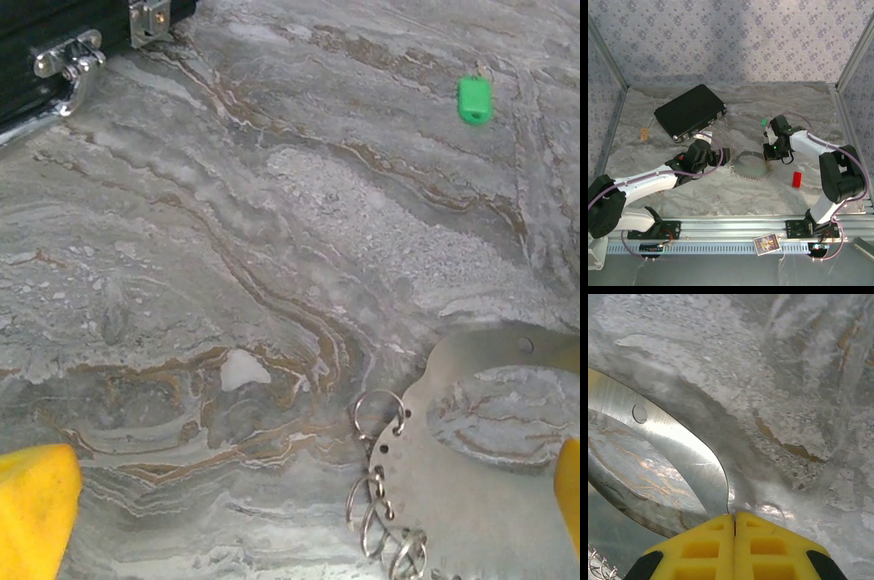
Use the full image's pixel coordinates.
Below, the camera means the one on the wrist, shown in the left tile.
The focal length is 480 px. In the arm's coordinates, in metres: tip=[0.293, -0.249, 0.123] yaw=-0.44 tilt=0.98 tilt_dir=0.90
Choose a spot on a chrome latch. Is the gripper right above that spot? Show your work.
Chrome latch: pixel (67, 60)
Where the gripper would land: (227, 505)
Gap right in the picture ≈ -0.092 m
Gap up in the picture ≈ 0.173 m
Picture right, in the arm's axes = (cos(yaw), sin(yaw)) = (cos(-0.44), sin(-0.44)) = (0.905, -0.426)
Picture up, in the arm's axes = (-sin(yaw), cos(yaw)) = (0.426, 0.905)
Move = gap right × picture right + gap up × picture up = -0.092 × (0.905, -0.426) + 0.173 × (0.426, 0.905) = (-0.010, 0.196) m
Target = tip + move = (0.293, -0.249) + (-0.010, 0.196) = (0.283, -0.053) m
Length of the move = √((-0.010)² + 0.196²) = 0.196 m
Lined up (within 0.02 m)? 0.196 ≥ 0.02, so no
